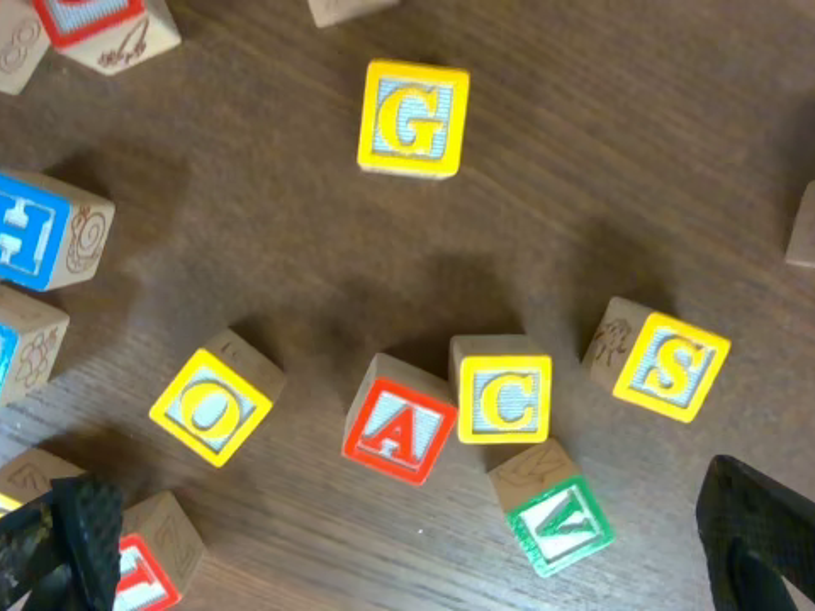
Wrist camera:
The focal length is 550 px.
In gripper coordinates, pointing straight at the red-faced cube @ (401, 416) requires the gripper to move down.
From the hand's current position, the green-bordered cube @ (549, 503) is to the right.
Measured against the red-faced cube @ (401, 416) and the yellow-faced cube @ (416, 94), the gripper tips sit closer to the red-faced cube.
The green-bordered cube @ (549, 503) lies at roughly 0.19 meters from the camera.
